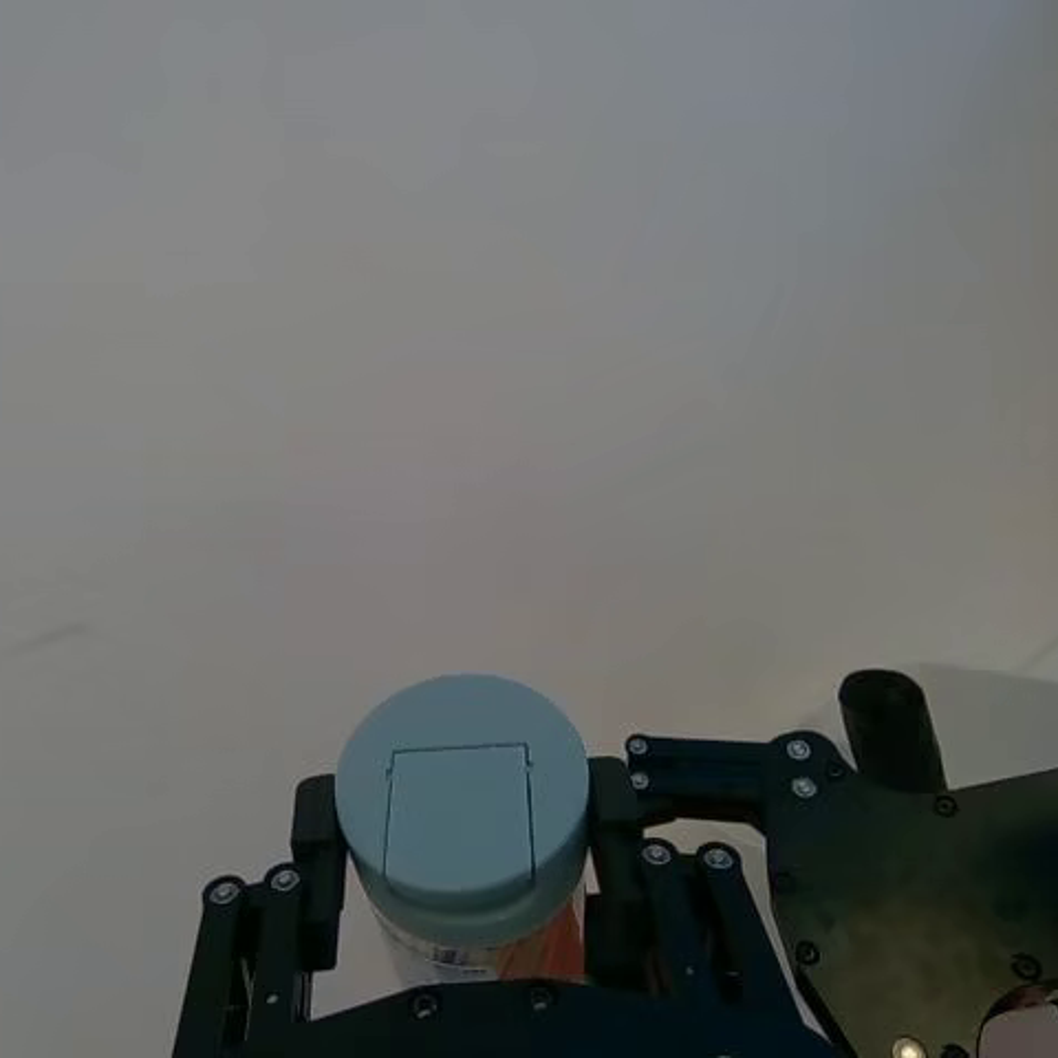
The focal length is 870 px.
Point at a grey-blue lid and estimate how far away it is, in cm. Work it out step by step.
Location: (461, 803)
Opposite edges: (462, 675), (462, 946)
Span in pixels = 946 - 675 = 271 px
Physical span ≈ 5.4 cm
Depth = focal length * physical span / span in pixels = 870 * 5.4 / 271 = 17.3 cm
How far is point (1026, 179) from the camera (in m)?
0.669
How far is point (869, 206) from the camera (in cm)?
58.9
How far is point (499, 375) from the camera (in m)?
0.468
